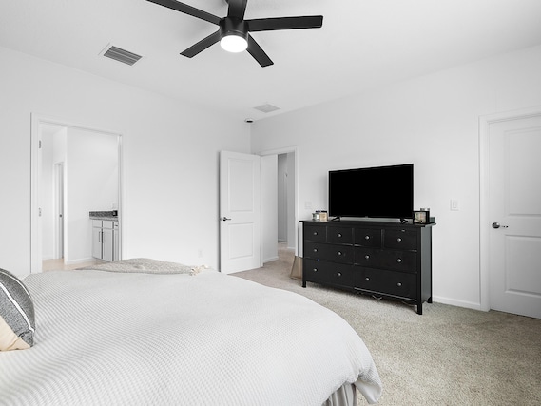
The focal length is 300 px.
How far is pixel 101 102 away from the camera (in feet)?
11.9

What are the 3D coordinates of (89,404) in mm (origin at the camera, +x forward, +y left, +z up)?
(726, 430, -480)

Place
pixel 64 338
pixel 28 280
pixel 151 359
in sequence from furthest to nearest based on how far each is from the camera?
pixel 28 280 → pixel 64 338 → pixel 151 359

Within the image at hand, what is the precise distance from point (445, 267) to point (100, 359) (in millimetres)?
3476

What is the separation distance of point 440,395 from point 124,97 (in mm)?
4258

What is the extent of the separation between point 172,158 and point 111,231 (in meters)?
1.79

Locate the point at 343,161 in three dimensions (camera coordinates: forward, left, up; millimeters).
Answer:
(4153, -1008, 575)

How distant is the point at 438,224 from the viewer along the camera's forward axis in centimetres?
338

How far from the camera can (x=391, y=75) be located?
3.48 metres

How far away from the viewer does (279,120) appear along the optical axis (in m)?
4.97

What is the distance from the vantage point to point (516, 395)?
172 centimetres

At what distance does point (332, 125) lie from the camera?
4291 millimetres

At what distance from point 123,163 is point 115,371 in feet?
11.3

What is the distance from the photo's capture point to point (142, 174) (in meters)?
4.00

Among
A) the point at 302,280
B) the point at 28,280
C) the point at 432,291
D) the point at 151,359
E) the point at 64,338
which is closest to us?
the point at 151,359

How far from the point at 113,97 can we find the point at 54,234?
3.77 meters

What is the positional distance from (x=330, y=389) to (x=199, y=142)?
4.10 meters

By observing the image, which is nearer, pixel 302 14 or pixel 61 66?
pixel 302 14

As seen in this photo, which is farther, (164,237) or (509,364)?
(164,237)

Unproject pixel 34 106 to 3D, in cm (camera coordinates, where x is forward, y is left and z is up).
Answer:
(315, 243, 100)

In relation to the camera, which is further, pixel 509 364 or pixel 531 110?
pixel 531 110

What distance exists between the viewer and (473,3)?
2237 millimetres

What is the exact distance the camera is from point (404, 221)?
344cm
